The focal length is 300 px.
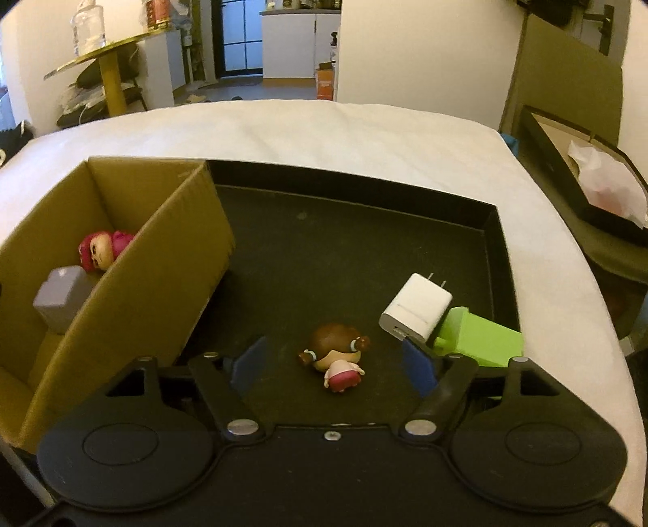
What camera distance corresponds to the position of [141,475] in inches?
1.39

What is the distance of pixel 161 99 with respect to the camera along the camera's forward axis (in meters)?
1.453

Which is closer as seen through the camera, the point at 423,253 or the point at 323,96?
the point at 423,253

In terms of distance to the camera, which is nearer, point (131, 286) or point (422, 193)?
point (131, 286)

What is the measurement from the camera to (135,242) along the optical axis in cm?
12.4

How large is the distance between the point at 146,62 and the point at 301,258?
71.17 inches

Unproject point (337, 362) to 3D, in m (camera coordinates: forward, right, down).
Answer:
(0.170, 0.003, 0.056)

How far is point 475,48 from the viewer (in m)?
1.069

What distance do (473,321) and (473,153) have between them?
382 millimetres

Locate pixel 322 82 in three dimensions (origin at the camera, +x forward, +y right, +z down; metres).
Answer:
(1.853, -0.068, -1.308)

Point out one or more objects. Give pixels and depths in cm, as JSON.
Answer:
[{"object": "box wall", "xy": [162, 276], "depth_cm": 14.6}, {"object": "black tray", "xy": [492, 227], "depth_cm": 26.0}, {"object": "brown-haired doll", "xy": [336, 359], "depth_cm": 17.1}, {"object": "white charger", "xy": [417, 310], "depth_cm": 20.1}, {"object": "green block", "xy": [482, 339], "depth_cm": 15.6}]

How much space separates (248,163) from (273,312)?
0.169 m

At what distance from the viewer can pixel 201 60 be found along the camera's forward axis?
245.6cm

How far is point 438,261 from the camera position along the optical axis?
0.255m

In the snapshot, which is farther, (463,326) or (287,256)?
(287,256)

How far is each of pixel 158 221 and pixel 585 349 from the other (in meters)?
0.335

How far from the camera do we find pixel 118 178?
197 millimetres

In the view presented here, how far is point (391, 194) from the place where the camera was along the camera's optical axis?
28.7 cm
